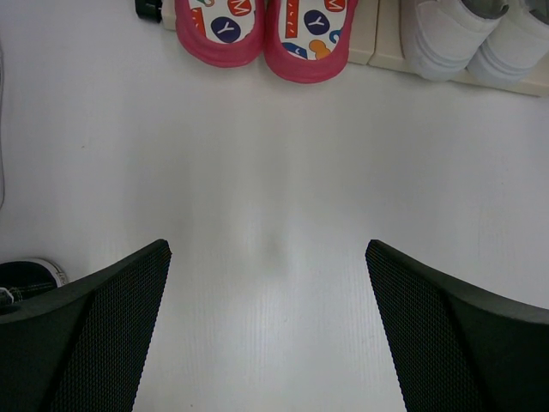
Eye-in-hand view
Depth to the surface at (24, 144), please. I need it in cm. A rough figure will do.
Approximately 34 centimetres
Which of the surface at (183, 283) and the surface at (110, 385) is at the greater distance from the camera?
The surface at (183, 283)
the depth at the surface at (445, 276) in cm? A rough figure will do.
Approximately 10 centimetres
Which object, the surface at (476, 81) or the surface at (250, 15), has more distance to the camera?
The surface at (476, 81)
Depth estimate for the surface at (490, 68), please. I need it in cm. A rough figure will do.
Approximately 35 centimetres
